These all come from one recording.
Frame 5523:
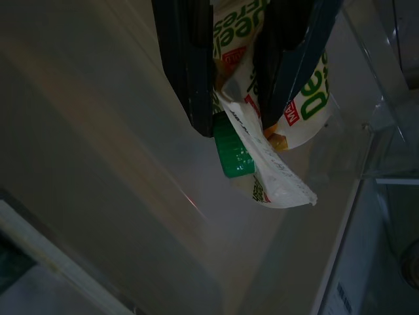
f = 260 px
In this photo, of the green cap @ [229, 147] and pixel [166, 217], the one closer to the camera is the green cap @ [229, 147].
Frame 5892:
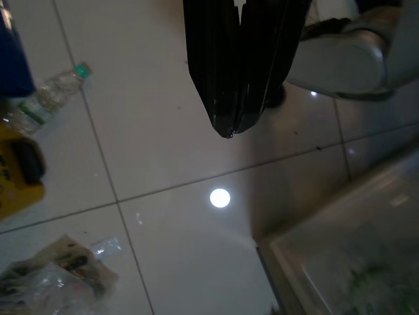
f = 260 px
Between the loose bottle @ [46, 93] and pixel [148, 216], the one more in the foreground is the loose bottle @ [46, 93].
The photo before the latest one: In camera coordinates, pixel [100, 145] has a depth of 0.181 m.
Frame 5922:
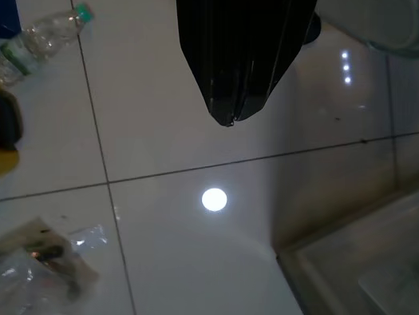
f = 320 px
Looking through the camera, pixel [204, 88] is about 0.087 m away.
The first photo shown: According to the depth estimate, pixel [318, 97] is 0.103 m from the camera.
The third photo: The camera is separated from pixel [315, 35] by 0.595 m.
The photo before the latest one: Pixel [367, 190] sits 0.592 m from the camera.
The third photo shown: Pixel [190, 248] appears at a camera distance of 0.629 m.
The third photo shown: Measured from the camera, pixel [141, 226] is 0.619 m away.
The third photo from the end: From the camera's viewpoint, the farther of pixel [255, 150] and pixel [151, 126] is pixel [151, 126].
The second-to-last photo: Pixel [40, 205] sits 0.606 m from the camera.
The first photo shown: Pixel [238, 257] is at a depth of 0.245 m.
